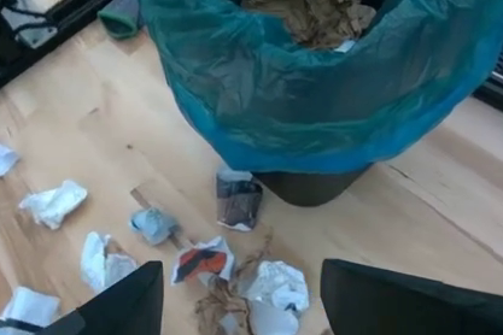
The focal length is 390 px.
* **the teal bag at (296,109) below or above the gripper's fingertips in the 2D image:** above
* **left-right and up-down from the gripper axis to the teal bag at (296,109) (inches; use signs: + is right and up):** (+1.6, +1.2)
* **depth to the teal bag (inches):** 8.7
